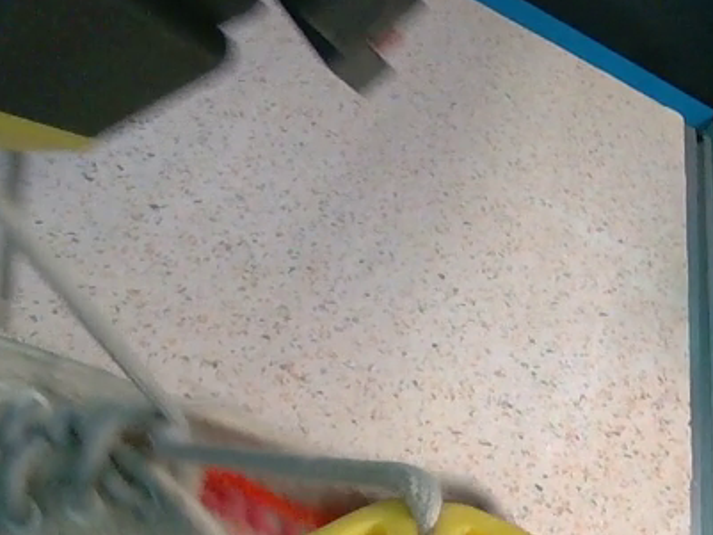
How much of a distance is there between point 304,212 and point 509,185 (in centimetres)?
14.8

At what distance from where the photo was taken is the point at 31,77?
4.82 inches

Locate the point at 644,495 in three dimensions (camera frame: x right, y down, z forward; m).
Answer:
(0.135, 0.106, 0.309)

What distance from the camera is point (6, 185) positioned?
0.309 m

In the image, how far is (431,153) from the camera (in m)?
0.431

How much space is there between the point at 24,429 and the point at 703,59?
652 mm

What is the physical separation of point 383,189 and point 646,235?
0.192 meters

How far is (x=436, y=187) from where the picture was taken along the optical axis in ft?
1.346

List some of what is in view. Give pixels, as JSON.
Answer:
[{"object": "white lace", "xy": [299, 468]}]

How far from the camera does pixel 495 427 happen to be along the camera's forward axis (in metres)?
0.308

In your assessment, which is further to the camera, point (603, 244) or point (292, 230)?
point (603, 244)

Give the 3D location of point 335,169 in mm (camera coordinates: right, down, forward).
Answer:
(-11, -54, 389)

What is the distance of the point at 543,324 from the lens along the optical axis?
1.190 ft

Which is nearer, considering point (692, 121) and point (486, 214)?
point (486, 214)

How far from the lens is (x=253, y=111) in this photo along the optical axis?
0.399m

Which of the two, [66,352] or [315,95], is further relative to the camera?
[315,95]

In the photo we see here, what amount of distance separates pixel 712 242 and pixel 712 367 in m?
0.133

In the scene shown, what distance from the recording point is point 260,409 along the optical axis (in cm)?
27.6
